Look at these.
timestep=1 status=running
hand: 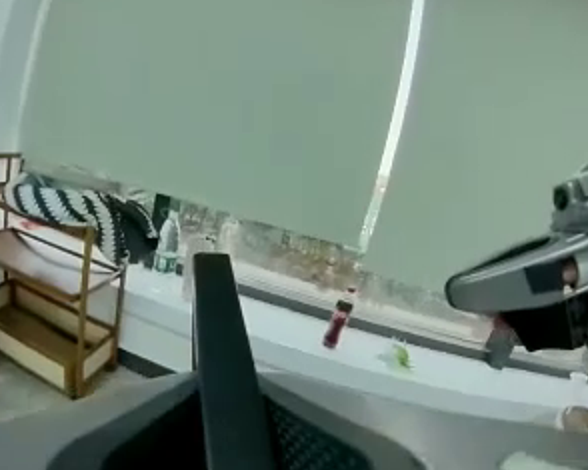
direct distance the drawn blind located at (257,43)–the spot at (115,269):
104 centimeters
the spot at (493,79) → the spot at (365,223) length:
79 centimeters
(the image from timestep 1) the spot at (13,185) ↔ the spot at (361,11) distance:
139 centimeters
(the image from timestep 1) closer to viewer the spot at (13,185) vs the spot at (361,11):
the spot at (13,185)
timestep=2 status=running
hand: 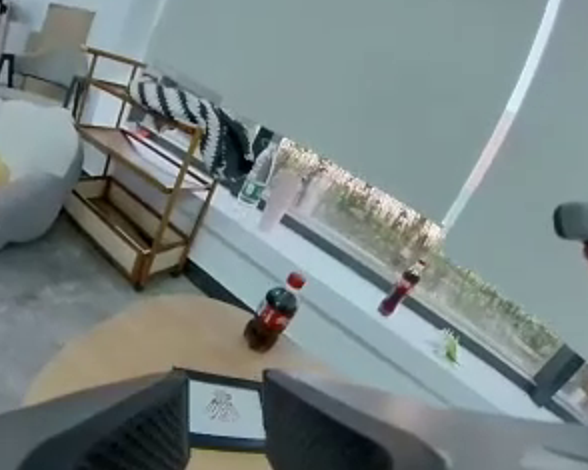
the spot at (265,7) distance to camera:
119 centimeters
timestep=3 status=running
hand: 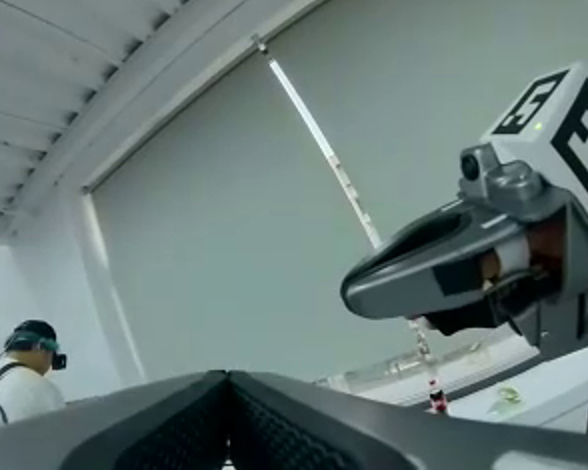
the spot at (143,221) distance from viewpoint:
190 centimeters
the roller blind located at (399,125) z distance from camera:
142 centimeters
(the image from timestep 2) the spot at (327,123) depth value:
122 centimeters
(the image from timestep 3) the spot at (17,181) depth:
192 centimeters
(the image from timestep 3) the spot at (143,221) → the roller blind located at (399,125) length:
168 centimeters
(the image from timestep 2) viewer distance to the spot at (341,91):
117 centimeters
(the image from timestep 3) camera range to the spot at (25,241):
216 centimeters
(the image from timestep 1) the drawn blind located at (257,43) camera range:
105 centimeters
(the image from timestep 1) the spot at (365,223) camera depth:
117 centimeters
